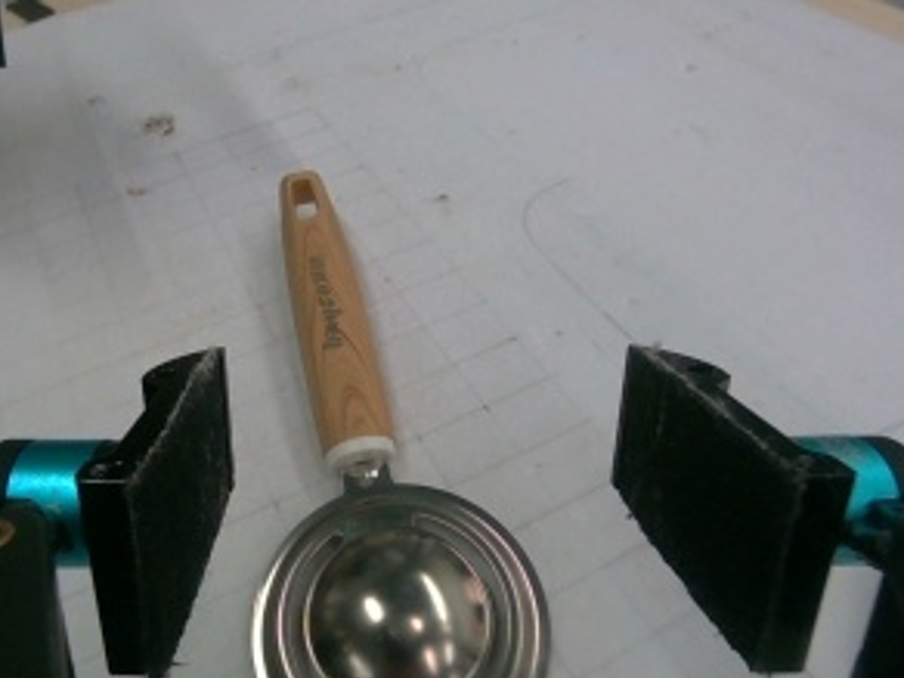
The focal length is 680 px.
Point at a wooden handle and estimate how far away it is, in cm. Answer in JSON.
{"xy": [339, 357], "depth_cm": 20.2}
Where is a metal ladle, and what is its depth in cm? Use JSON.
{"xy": [397, 626], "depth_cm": 16.3}
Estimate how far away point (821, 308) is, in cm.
22.2
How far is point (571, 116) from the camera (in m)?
0.31
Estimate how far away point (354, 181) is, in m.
0.29
